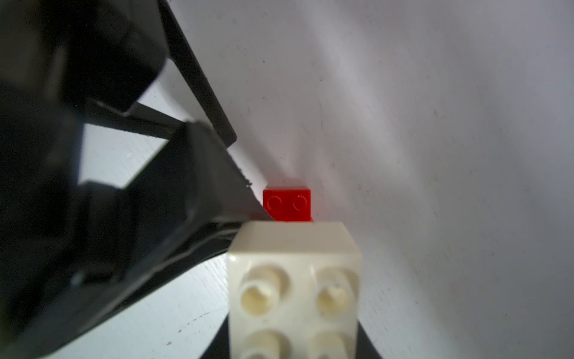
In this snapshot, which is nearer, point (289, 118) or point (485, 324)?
point (289, 118)

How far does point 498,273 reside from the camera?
0.164 metres

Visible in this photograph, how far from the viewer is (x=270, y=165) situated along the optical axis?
0.147 m

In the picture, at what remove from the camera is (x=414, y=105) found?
0.151 m

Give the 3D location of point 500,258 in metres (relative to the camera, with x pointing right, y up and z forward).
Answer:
(0.175, -0.061, 0.164)

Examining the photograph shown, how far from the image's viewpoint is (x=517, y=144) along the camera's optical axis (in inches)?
6.23

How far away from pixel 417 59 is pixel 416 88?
0.019 m

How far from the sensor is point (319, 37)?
0.143m

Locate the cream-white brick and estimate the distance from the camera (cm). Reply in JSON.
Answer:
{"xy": [295, 289], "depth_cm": 5.5}

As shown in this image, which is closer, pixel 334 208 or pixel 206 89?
pixel 206 89

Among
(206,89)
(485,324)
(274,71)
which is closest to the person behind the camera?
(206,89)

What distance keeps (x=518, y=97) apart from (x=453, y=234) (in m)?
0.111

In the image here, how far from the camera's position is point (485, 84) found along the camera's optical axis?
154 millimetres

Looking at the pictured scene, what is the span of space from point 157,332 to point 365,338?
0.540ft

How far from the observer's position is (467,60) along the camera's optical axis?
0.152 meters

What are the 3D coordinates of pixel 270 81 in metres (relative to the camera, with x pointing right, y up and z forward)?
(-0.011, 0.065, 0.143)

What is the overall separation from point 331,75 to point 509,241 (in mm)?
191

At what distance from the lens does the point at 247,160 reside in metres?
0.147

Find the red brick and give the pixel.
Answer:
[287,203]
